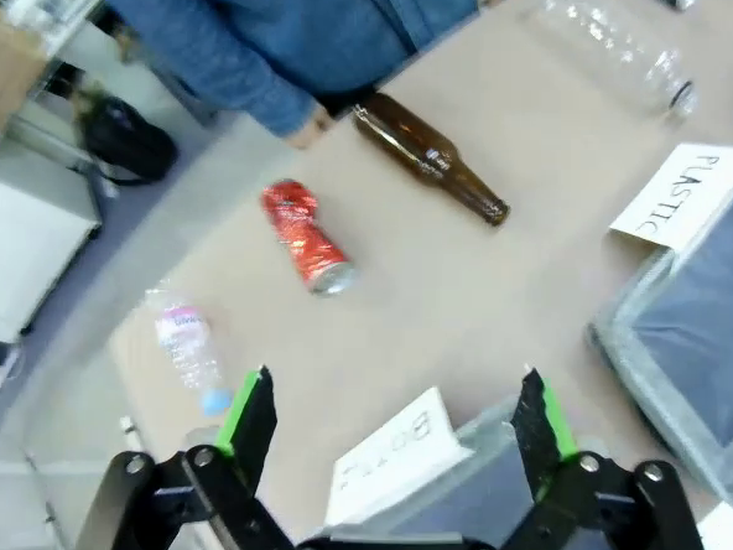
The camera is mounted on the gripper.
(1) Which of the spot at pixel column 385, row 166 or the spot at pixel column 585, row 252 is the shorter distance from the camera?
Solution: the spot at pixel column 585, row 252
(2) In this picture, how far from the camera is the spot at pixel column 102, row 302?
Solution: around 191.6 centimetres
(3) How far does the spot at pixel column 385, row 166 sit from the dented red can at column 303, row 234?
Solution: around 12.2 centimetres
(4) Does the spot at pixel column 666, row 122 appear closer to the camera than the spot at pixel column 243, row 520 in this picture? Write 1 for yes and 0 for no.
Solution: 0
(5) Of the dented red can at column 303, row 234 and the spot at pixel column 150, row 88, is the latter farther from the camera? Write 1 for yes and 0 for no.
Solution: 1
